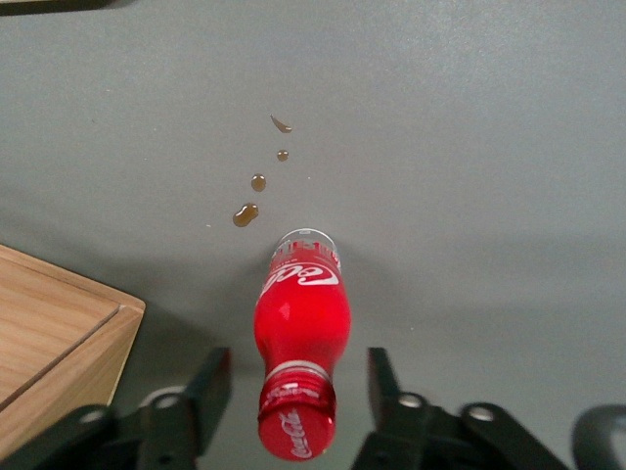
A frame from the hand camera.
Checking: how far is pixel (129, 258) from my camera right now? Around 30.1 cm.
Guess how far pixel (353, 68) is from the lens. Around 27.2 cm.
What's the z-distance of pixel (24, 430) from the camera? Around 17.4 cm.
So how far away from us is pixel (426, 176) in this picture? Around 29.4 cm.
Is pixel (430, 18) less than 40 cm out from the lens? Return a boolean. True
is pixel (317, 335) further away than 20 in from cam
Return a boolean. False
